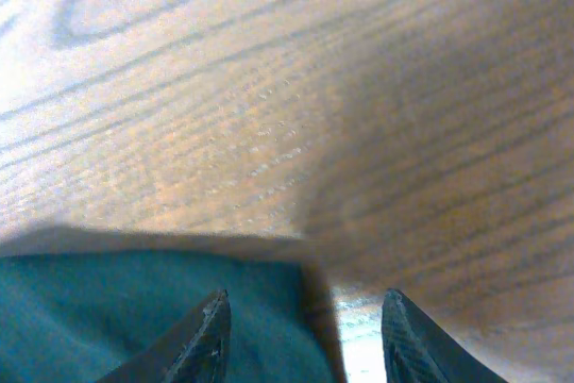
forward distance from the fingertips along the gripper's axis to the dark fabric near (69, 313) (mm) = 45
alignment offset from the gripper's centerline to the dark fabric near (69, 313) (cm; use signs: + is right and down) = [-10.7, 4.4]
